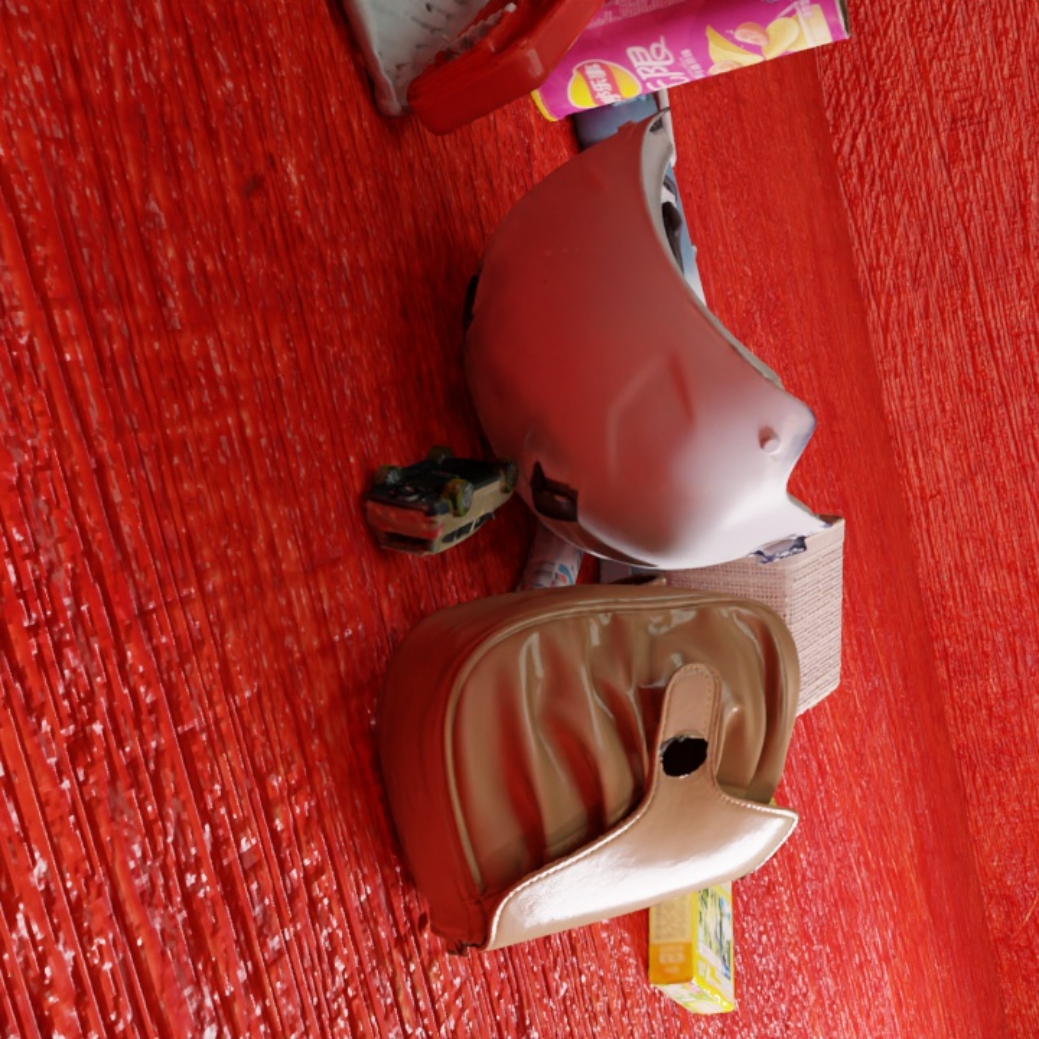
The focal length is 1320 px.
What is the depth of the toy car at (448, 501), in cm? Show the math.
Endpoints: (367, 524), (515, 472)
Actual span ≈ 7.1 cm
Span in pixels = sqrt((515 - 367)^2 + (524 - 472)^2) = 157 px
Distance from the camera = focal length * actual span / span in pixels = 1320 * 7.1 / 157 = 59.7 cm
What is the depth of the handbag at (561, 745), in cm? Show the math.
Endpoints: (377, 740), (790, 740)
Actual span ≈ 18.1 cm
Span in pixels = 790 - 377 = 413 px
Distance from the camera = focal length * actual span / span in pixels = 1320 * 18.1 / 413 = 57.8 cm
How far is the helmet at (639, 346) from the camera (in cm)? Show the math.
Endpoints: (551, 171), (741, 559)
Actual span ≈ 22.6 cm
Span in pixels = sqrt((741 - 551)^2 + (559 - 171)^2) = 432 px
Distance from the camera = focal length * actual span / span in pixels = 1320 * 22.6 / 432 = 69.1 cm
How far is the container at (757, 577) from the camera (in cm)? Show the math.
Endpoints: (797, 538), (797, 714)
Actual span ≈ 10.7 cm
Span in pixels = 714 - 538 = 176 px
Distance from the camera = focal length * actual span / span in pixels = 1320 * 10.7 / 176 = 80.2 cm
